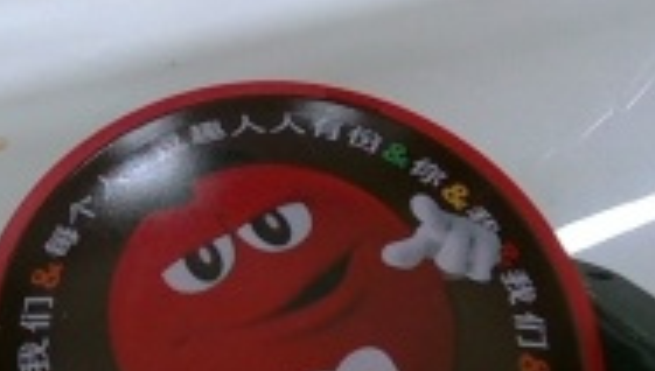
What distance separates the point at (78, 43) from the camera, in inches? About 7.8in.
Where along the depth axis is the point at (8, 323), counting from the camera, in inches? About 2.9in.
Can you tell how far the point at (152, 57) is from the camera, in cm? About 19.9cm.
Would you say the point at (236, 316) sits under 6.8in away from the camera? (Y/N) Y.
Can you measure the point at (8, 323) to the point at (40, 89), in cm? About 13.1cm.
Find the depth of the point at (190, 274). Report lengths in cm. About 8.0cm.
